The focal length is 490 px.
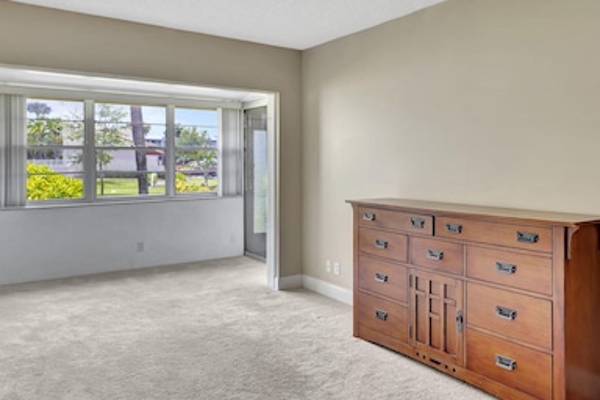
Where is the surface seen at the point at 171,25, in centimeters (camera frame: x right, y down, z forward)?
(-116, -159, 445)

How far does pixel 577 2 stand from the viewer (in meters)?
2.74

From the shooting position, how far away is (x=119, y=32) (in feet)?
14.1

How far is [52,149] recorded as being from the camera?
6.27 metres

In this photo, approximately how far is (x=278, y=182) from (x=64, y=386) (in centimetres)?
278

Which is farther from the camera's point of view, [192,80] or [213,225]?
[213,225]

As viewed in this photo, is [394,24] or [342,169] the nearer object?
[394,24]

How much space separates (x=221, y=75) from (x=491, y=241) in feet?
10.3

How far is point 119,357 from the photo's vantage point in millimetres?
3609

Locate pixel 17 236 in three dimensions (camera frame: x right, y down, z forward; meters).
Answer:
(-3.21, 0.40, 5.89)

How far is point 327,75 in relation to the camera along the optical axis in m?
4.98

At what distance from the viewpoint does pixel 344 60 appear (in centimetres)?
472

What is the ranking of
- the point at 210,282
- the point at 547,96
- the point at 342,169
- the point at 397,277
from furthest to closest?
the point at 210,282
the point at 342,169
the point at 397,277
the point at 547,96

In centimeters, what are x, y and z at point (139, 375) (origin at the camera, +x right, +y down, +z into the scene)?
(-101, 111, 329)

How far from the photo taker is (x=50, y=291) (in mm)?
5493

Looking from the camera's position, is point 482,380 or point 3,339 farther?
point 3,339

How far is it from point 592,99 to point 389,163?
1.83 meters

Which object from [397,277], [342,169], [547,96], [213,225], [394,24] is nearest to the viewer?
[547,96]

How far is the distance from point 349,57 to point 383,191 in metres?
1.37

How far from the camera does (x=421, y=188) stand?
13.0 ft

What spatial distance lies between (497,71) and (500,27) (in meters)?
0.30

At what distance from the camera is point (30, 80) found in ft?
18.9

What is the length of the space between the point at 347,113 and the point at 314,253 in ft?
5.11
